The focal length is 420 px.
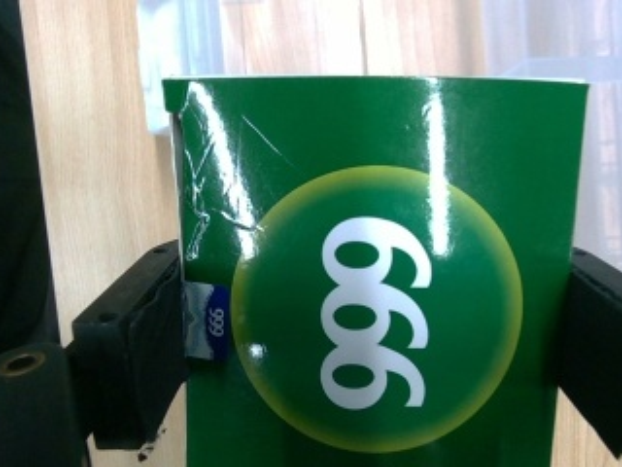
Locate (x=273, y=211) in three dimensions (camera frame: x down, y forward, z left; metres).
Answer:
(-0.004, 0.077, 0.007)

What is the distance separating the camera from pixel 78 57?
26.9 cm

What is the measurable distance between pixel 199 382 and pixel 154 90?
0.170 metres

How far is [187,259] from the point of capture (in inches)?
3.20

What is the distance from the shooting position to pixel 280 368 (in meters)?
0.082

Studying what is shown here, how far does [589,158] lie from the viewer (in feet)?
0.926

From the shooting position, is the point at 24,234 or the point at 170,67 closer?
the point at 170,67

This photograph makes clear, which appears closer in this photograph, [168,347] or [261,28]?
[168,347]

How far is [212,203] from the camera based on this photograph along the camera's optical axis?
7.8 cm

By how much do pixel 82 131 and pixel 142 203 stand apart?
0.192 feet

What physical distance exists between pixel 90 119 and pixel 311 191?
0.810 feet

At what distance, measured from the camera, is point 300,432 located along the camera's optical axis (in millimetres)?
84

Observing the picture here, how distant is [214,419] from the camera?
8.6 cm

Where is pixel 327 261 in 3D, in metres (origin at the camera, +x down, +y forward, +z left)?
(0.005, 0.078, -0.003)

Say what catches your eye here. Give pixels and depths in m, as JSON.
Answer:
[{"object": "green box", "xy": [378, 273], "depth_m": 0.078}]

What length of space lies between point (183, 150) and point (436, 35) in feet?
0.830

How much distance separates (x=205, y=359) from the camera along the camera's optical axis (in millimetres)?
84

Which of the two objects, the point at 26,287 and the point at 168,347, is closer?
the point at 168,347
